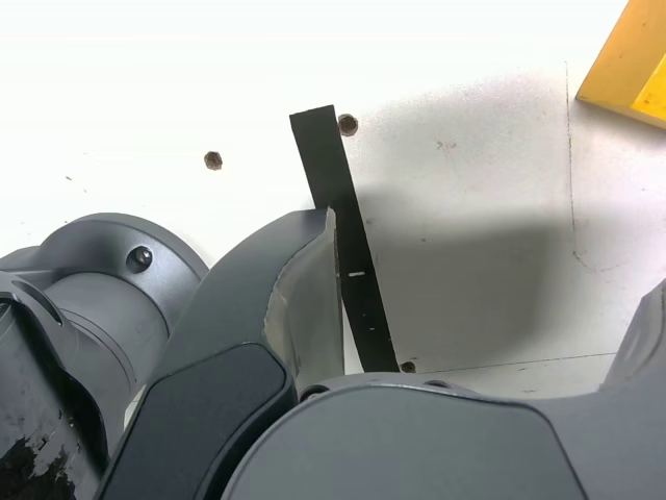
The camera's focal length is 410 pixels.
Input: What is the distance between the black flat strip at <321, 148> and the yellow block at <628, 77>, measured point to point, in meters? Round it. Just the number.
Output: 0.11
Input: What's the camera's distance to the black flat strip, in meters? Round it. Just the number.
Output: 0.18
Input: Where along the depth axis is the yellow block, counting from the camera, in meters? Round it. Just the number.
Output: 0.13
